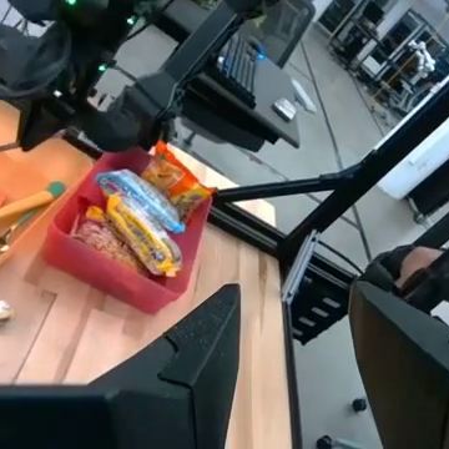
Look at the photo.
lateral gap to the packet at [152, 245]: 15.3 centimeters left
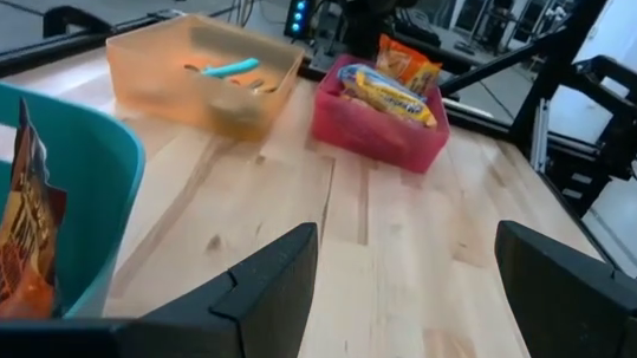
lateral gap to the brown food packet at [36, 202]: 14.5 centimeters left
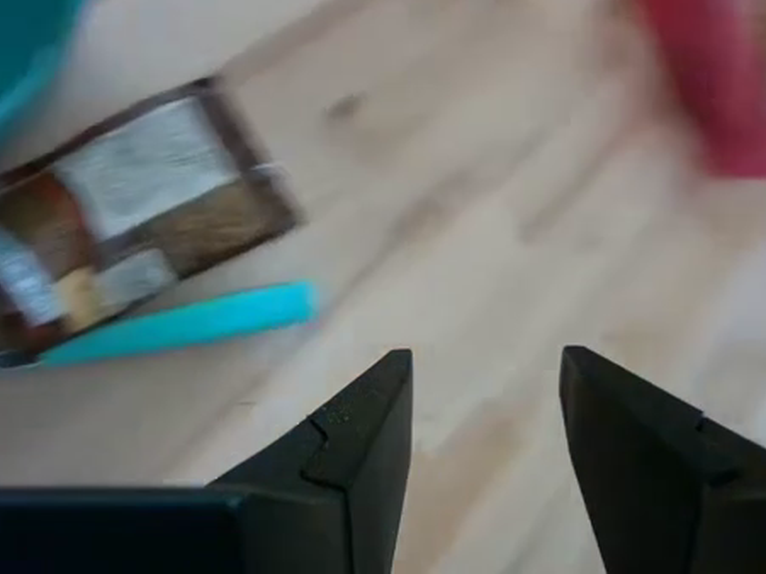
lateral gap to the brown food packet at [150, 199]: 13.0 centimeters left
